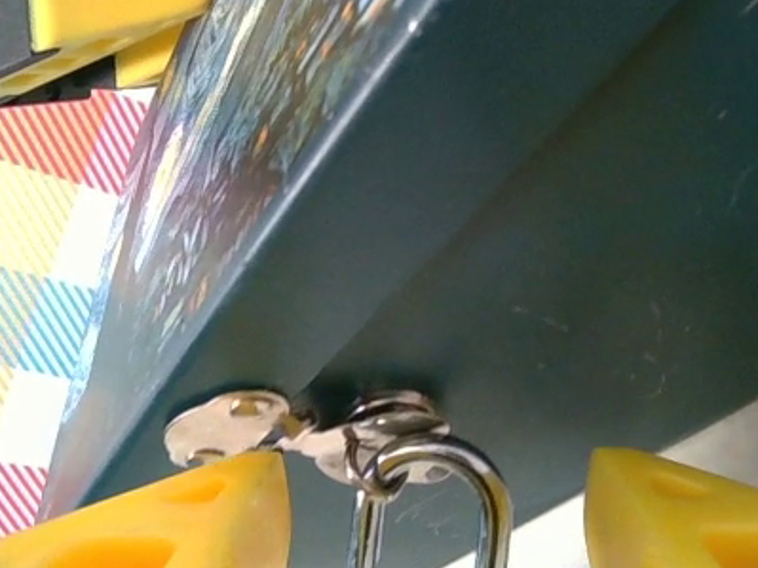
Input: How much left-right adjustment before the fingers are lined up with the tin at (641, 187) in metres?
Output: right: 0.018 m
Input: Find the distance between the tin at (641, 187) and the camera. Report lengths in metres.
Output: approx. 0.066 m
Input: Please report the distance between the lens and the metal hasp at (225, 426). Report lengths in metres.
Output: approx. 0.088 m
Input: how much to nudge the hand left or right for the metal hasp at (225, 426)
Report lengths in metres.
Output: left: 0.025 m
